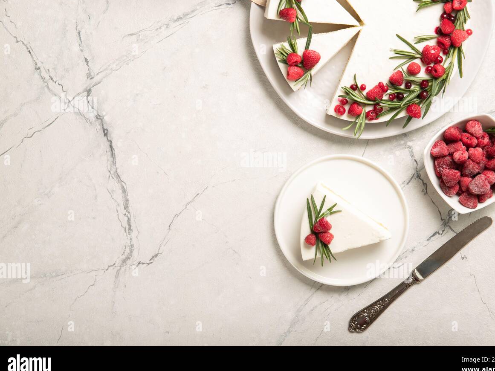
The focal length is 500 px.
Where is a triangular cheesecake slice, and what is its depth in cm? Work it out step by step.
Pixel: (343, 225)
Opposite edges: (302, 218), (390, 233)
Size in pixels = √((390 − 302)² + (233 − 218)²) = 89 px
True size ≈ 10.0 cm
Depth = focal length × true size / size in pixels = 500 × 10.0 / 89 = 56.2 cm
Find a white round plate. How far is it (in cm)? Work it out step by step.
Pixel: (354, 190)
Opposite edges: (291, 177), (396, 258)
Size in pixels = √((396 − 291)² + (258 − 177)²) = 133 px
True size ≈ 15.6 cm
Depth = focal length × true size / size in pixels = 500 × 15.6 / 133 = 58.6 cm
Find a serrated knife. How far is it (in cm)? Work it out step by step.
Pixel: (418, 274)
Opposite edges: (348, 330), (490, 218)
Size in pixels = √((490 − 348)² + (330 − 218)²) = 181 px
True size ≈ 21.5 cm
Depth = focal length × true size / size in pixels = 500 × 21.5 / 181 = 59.4 cm
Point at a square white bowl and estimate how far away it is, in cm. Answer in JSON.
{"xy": [454, 198], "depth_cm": 56.4}
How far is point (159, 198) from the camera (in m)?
0.61
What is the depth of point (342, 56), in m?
0.58
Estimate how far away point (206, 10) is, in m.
0.59
